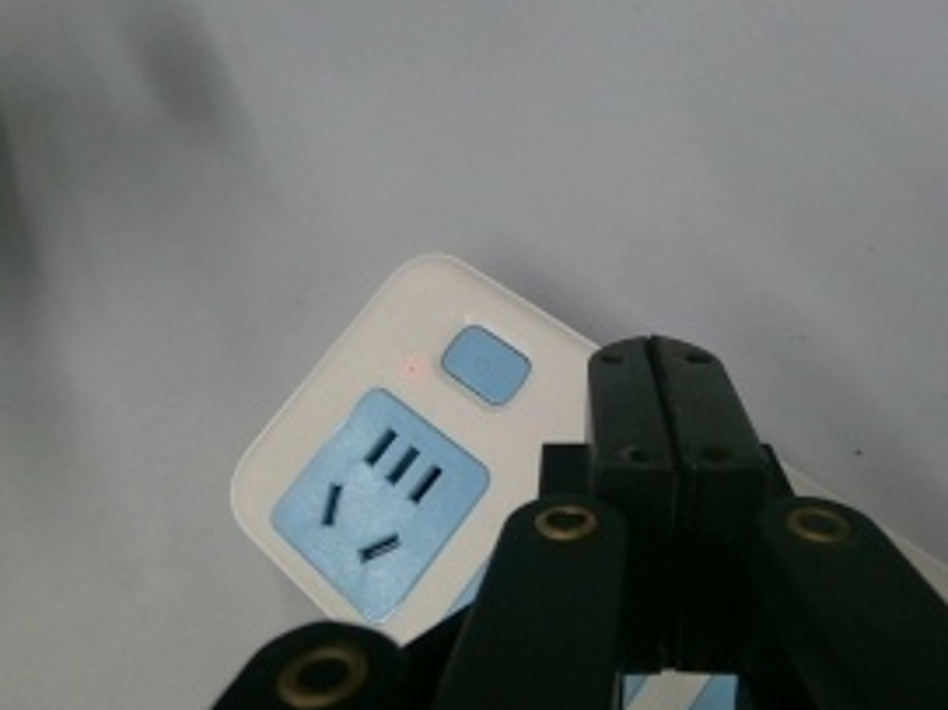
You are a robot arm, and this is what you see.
**In the camera's frame, what displacement brings the power strip at (x=386, y=473) to where the blue button at (x=484, y=361) is? Give left/right, up/down and forward/back.**
18 millimeters right; 22 millimeters up; 5 millimeters forward.

**Is the blue button small enough across to fit between gripper fingers set to 30 millimeters? Yes or no?**
Yes.

